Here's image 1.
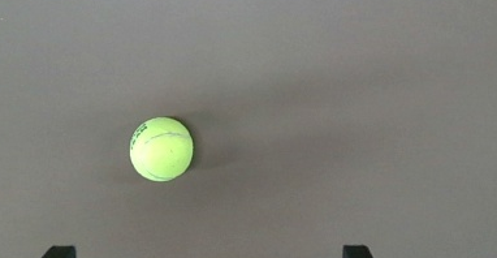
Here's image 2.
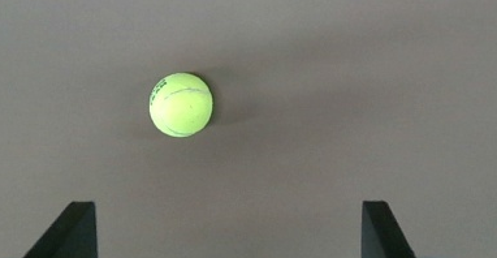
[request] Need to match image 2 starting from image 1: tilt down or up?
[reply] down
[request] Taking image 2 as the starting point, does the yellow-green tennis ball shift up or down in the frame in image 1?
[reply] down
